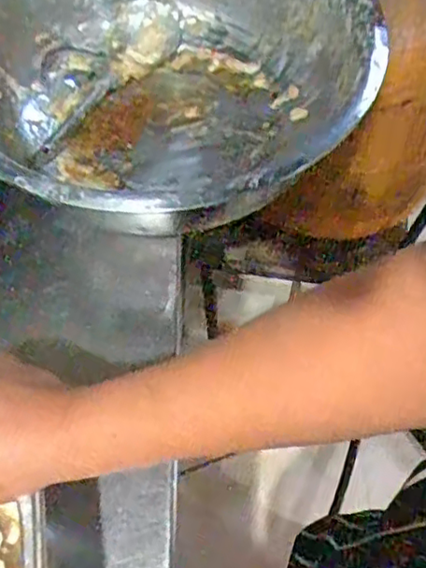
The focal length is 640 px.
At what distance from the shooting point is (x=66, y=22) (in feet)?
1.99

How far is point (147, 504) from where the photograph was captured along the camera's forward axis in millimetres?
420

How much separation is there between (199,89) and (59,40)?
0.468ft

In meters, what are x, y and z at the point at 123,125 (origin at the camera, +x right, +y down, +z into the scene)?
(-0.083, -0.147, 0.588)

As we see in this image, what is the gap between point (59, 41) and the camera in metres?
0.61

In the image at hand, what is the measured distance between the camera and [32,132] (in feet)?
1.90

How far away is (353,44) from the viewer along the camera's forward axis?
0.50 m

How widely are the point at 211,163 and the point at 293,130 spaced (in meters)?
0.08

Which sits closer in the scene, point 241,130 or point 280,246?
point 280,246

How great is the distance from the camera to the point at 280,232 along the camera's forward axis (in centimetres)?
43.2

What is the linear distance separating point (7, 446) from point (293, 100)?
0.42 meters

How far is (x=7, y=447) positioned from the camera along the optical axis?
0.31 m

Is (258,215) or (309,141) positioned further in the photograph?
(309,141)

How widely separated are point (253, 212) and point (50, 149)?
0.23 meters

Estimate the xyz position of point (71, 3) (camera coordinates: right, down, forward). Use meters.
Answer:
(-0.135, -0.267, 0.602)

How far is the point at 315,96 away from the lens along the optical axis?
0.57m

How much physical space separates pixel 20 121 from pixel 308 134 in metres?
0.26

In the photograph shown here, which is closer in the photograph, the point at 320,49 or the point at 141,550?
the point at 141,550

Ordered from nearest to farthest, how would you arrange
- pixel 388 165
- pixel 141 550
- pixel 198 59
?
pixel 141 550 < pixel 198 59 < pixel 388 165

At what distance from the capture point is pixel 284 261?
44.7cm

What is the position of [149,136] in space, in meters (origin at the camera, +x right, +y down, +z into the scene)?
(-0.059, -0.137, 0.589)

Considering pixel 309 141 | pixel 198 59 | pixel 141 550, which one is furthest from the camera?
pixel 198 59

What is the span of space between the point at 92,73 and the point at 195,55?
0.340ft
